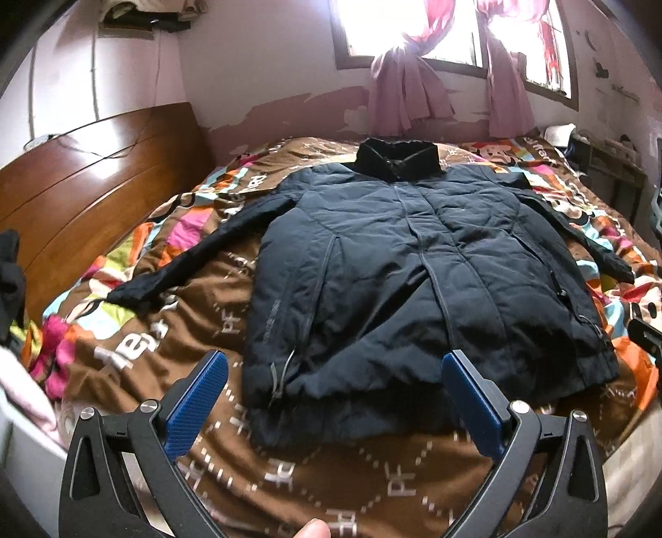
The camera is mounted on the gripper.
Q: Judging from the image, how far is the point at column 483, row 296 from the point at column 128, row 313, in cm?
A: approx 54.0 cm
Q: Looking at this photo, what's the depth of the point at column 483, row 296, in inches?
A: 8.8 in from the camera.
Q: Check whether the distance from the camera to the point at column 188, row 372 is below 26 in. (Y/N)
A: Y
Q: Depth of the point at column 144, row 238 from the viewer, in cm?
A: The camera is 58.2 cm from the point at column 144, row 238.
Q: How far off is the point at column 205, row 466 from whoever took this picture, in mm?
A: It's roughly 159 mm from the lens.
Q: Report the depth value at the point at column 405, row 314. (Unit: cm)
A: Depth: 23.4 cm.
